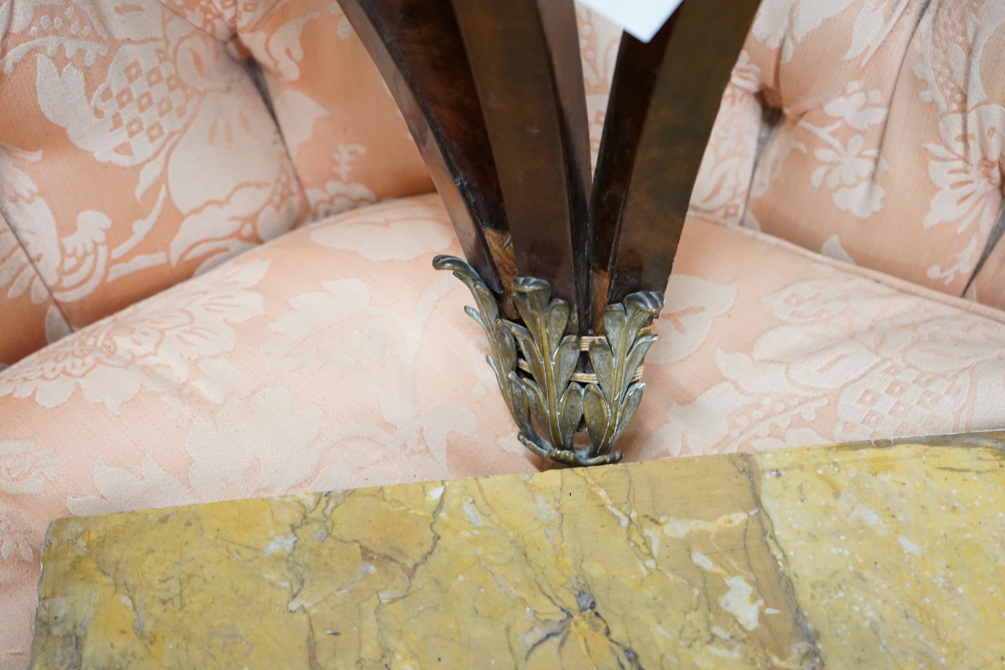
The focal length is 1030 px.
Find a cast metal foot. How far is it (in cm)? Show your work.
Pixel: (560, 367)
Opposite edges: (451, 256), (622, 455)
Size in pixels = sqrt((622 - 451)**2 + (455 - 256)**2) = 262 px
Real size ~ 11.5 cm
Depth = focal length * real size / size in pixels = 1030 * 11.5 / 262 = 45.2 cm
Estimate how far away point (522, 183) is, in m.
0.389
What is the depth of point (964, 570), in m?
0.383
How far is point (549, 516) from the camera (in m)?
0.407
